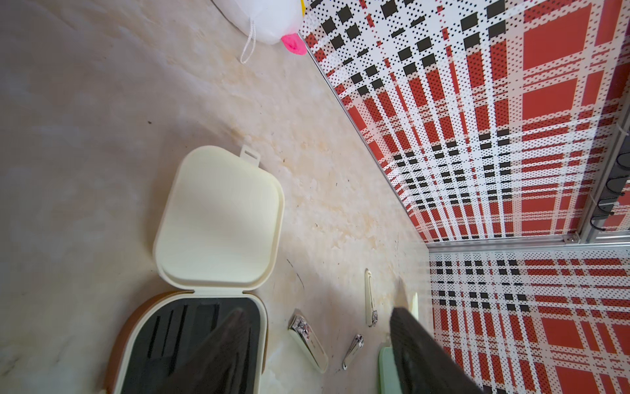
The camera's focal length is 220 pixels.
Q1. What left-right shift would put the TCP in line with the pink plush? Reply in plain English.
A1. The TCP must translate sideways to align with the pink plush, by 2.9 cm to the left.

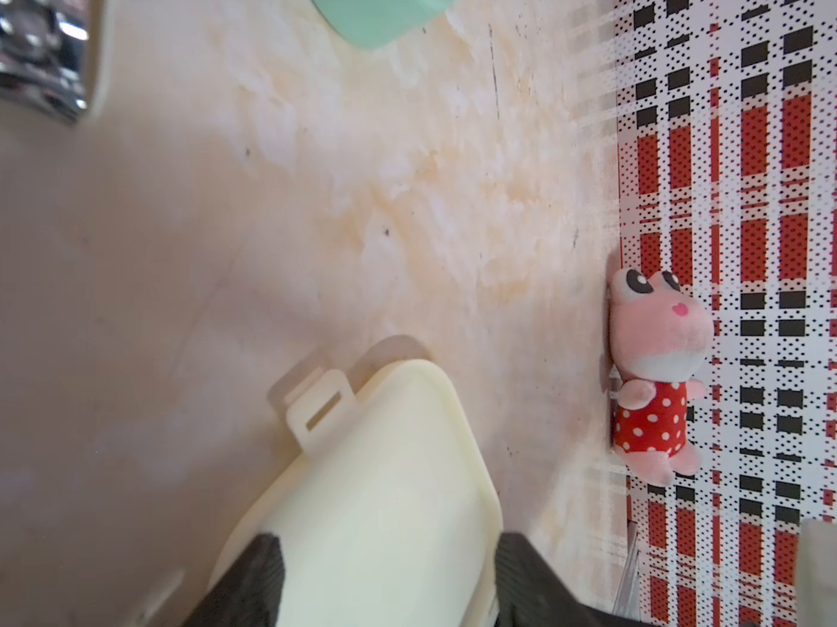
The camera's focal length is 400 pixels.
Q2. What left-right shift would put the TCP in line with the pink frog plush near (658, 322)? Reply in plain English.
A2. The TCP must translate sideways to align with the pink frog plush, by 26.0 cm to the right.

